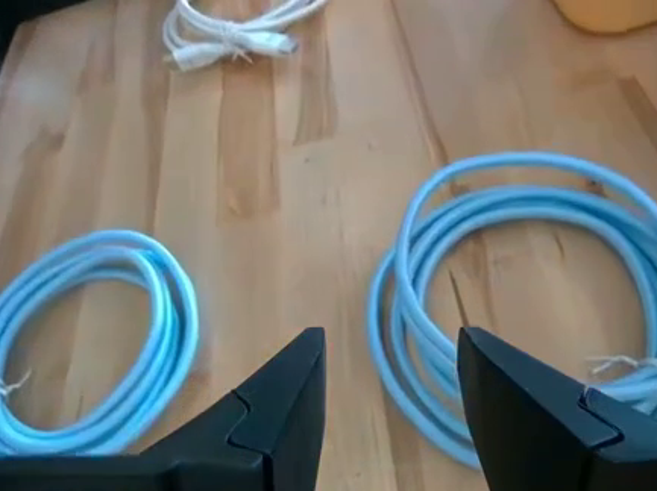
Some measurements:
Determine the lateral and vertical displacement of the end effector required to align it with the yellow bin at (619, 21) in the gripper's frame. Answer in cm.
right: 14.6, then up: 9.3
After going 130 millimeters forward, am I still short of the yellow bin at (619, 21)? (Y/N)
Y
